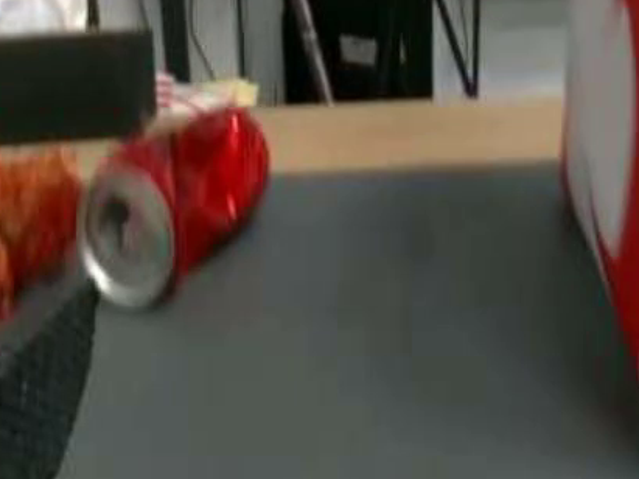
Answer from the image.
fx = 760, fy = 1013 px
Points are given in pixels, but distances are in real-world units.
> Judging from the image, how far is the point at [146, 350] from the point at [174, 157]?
The Euclidean distance from the point at [146, 350] to the point at [174, 157] measures 108 millimetres.
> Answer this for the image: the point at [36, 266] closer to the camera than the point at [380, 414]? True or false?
false
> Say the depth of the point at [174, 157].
By my estimate, the point at [174, 157] is 440 millimetres from the camera.
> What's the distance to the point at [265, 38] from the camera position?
The distance between the lens and the point at [265, 38] is 2490 millimetres.
